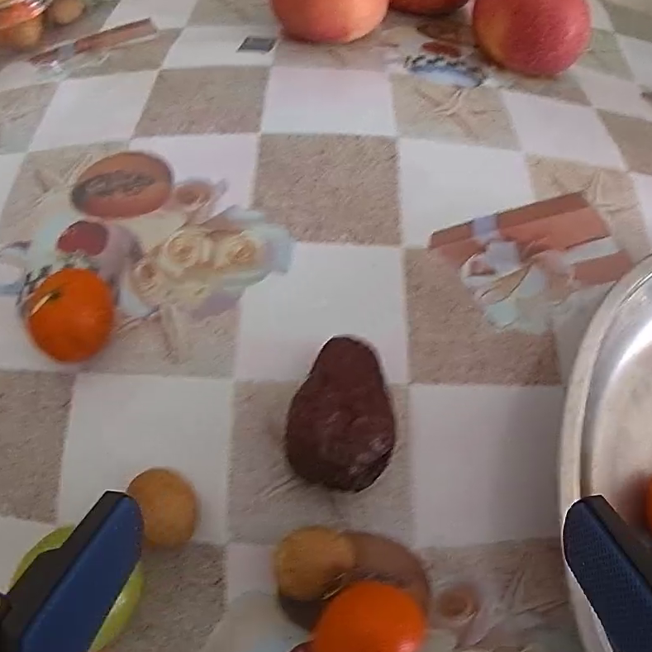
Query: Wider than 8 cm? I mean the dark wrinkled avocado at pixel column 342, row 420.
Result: nope
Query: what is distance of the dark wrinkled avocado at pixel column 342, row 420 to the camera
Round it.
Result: 15 cm
